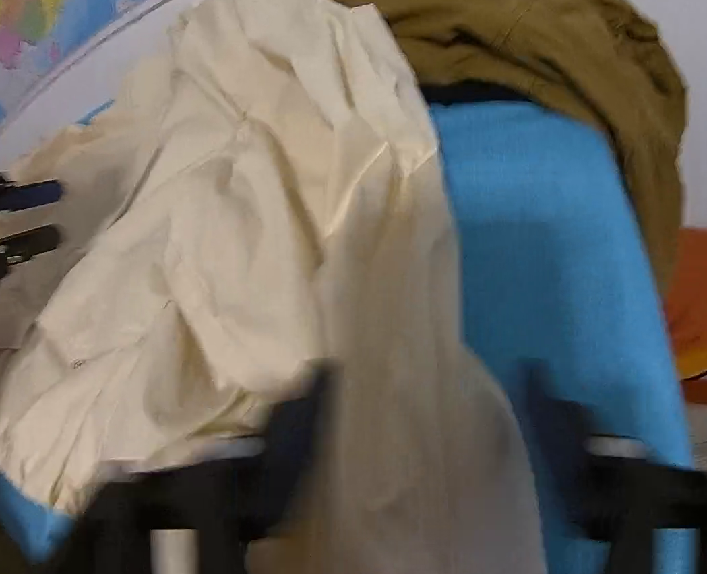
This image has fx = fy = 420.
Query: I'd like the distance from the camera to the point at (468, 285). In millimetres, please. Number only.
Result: 194
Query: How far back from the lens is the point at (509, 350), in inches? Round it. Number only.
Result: 7
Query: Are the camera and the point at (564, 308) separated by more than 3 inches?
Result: Yes.
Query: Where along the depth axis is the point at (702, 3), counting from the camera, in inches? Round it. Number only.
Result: 10
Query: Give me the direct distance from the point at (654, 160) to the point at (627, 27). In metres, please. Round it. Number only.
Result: 0.17
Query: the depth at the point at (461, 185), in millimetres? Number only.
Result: 230
